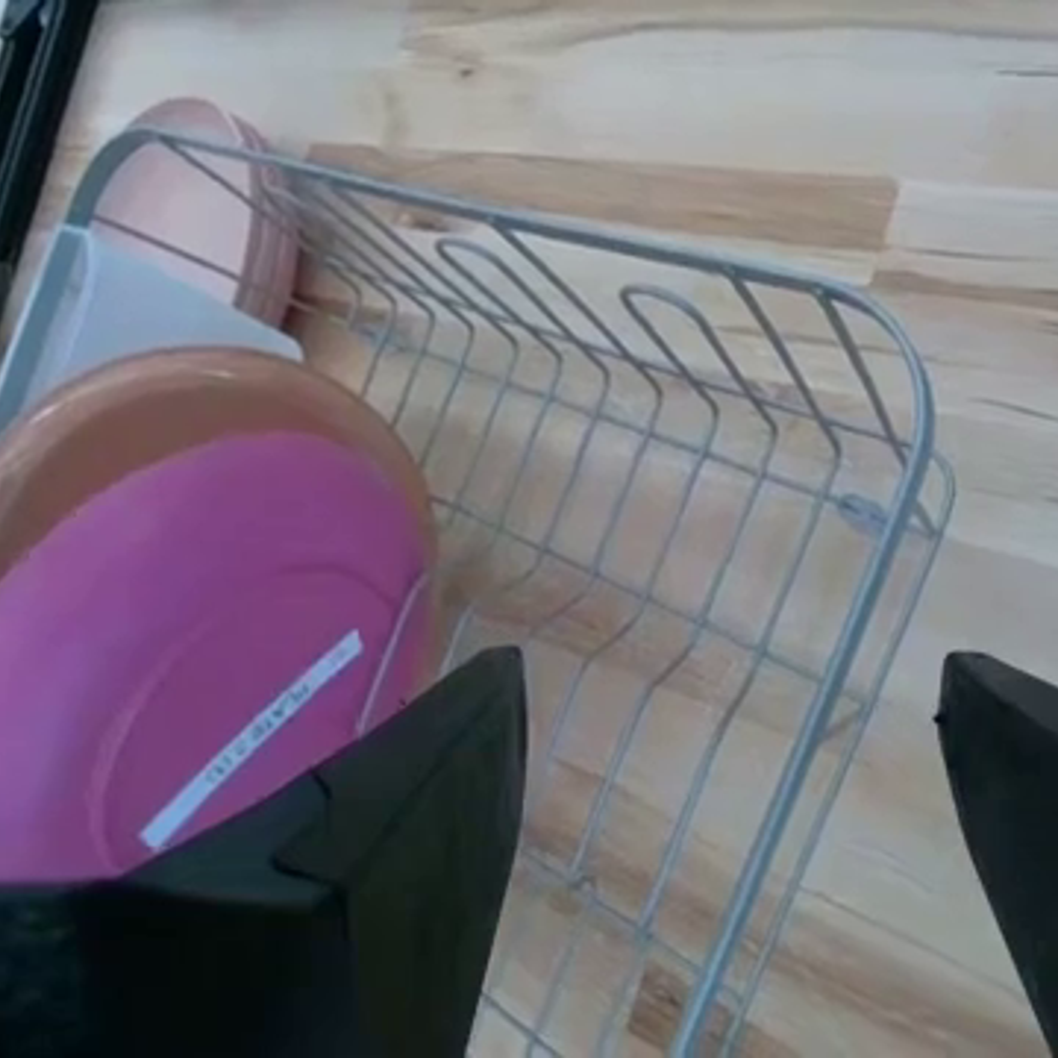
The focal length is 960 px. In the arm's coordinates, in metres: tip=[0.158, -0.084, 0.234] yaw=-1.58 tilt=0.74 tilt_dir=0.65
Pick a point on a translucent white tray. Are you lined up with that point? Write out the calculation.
Translucent white tray: pixel (72, 310)
Where the gripper would land if lowered straight down: (1039, 720)
Gap right in the picture ≈ -0.309 m
Gap up in the picture ≈ 0.150 m
Picture right, in the arm's axes = (cos(yaw), sin(yaw)) = (cos(-1.58), sin(-1.58)) = (-0.009, -1.000)
Picture up, in the arm's axes = (-sin(yaw), cos(yaw)) = (1.000, -0.009)
Move = gap right × picture right + gap up × picture up = -0.309 × (-0.009, -1.000) + 0.150 × (1.000, -0.009) = (0.153, 0.308) m
New position = tip + move = (0.158, -0.084) + (0.153, 0.308) = (0.311, 0.224) m
Distance to move = √(0.153² + 0.308²) = 0.344 m
Lined up (within 0.02 m)? 0.344 ≥ 0.02, so no
